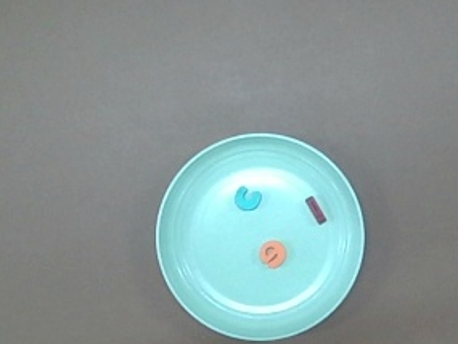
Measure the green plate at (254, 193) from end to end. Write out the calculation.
Physical span ≈ 19.8 cm
Edges: (156, 237), (363, 237)
Span in the image = 363 - 156 = 207 px
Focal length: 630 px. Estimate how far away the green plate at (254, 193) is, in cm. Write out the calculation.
Distance = focal length · physical span / span in the image = 630 · 19.8 / 207 = 60.3 cm
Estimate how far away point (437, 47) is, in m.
0.604
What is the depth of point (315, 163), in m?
0.592
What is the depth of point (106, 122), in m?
0.612
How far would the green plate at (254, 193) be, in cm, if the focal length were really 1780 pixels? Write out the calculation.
Distance = focal length · physical span / span in the image = 1780 · 19.8 / 207 = 170.3 cm
